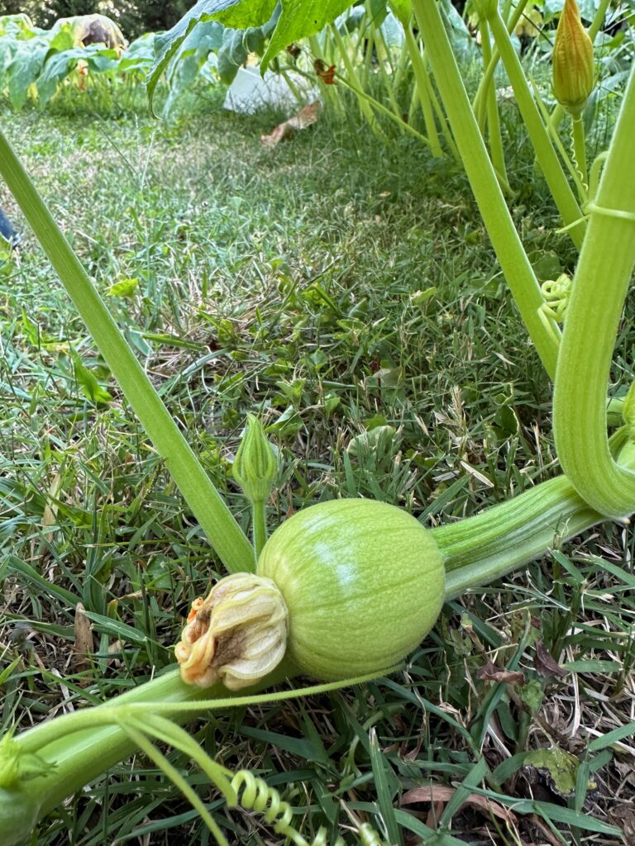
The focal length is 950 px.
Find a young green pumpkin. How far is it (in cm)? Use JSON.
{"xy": [321, 598], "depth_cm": 37.1}
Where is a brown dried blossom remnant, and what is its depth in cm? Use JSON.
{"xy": [234, 633], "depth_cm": 36.3}
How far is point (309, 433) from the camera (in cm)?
55.0
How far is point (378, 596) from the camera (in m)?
0.37
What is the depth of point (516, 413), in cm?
54.1
